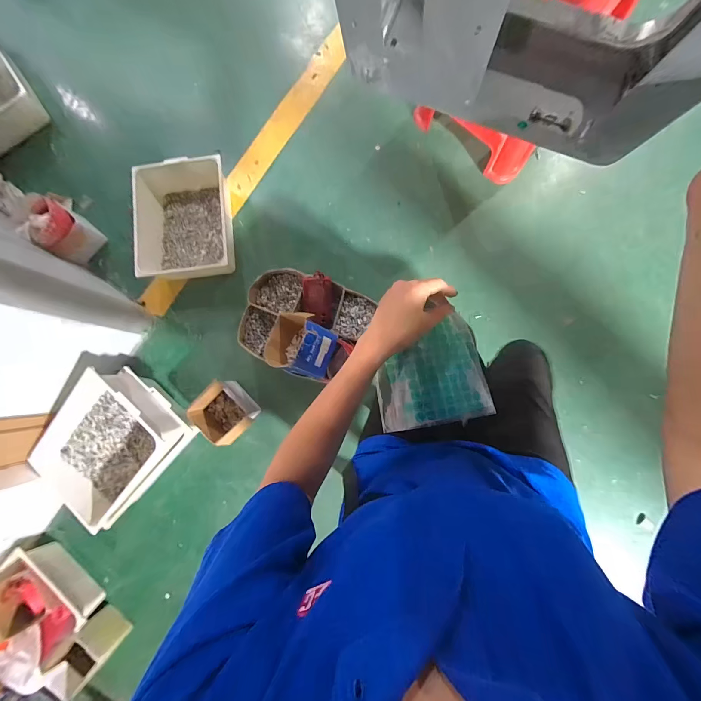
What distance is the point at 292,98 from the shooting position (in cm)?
108.6

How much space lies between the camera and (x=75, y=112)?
1.129m

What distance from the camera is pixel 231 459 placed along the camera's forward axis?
96.4 cm

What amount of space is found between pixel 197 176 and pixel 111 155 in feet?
1.107

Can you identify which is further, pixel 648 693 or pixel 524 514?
pixel 524 514

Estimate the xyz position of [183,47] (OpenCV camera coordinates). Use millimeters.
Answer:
(-591, -1074, 1125)

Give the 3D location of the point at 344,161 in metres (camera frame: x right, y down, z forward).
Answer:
(-0.021, -0.631, 1.059)

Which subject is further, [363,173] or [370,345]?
[363,173]

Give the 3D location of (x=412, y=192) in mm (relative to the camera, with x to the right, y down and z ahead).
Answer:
(196, -503, 1009)

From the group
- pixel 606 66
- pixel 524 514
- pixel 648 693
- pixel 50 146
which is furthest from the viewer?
pixel 50 146

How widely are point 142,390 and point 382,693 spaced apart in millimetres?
942

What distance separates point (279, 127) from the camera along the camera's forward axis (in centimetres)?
107.3

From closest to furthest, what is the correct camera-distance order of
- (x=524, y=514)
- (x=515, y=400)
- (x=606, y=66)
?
(x=524, y=514), (x=606, y=66), (x=515, y=400)

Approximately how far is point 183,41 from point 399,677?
169.2 centimetres

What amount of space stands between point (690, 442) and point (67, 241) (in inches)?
57.04

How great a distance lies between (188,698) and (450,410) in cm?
31.2

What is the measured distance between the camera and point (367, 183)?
1.044 metres

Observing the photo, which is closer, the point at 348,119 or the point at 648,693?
the point at 648,693

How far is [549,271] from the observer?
0.940 meters

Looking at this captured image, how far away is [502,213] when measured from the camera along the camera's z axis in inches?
37.48

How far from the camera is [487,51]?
0.996 feet

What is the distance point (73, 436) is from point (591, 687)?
44.56 inches

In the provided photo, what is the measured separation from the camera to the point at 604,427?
2.991 ft
